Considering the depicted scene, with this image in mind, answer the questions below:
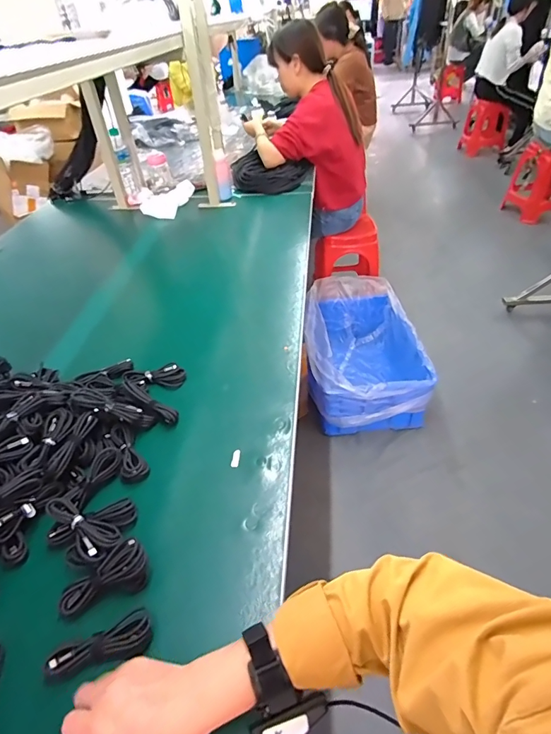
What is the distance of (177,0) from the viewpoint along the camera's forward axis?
102.5cm

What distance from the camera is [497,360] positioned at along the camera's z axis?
6.361ft

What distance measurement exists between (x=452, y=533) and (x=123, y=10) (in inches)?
69.75

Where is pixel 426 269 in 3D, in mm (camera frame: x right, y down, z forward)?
(854, -554, 2268)

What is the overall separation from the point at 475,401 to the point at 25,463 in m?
1.519

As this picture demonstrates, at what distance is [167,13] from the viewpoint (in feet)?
3.299

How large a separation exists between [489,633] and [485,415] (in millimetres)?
1454

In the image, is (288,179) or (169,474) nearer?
(169,474)

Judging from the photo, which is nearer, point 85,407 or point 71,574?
point 71,574

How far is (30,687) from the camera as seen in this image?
428 mm

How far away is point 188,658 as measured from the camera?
0.417 metres

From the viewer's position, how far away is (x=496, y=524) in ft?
4.419

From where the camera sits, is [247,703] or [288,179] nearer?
[247,703]

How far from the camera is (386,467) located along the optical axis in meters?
1.469

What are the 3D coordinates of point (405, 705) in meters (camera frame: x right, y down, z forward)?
(0.094, 0.244, 0.288)

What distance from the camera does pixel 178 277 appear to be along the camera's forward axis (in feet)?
5.142

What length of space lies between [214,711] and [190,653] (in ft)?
0.328

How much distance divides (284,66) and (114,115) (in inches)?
25.96

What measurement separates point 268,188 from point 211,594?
130.5 centimetres

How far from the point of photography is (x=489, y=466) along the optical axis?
1.465 meters

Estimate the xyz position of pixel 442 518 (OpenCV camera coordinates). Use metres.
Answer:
(0.571, 0.518, 1.370)

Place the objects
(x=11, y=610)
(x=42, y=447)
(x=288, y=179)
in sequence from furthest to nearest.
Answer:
1. (x=288, y=179)
2. (x=42, y=447)
3. (x=11, y=610)

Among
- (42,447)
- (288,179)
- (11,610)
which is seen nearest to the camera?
(11,610)
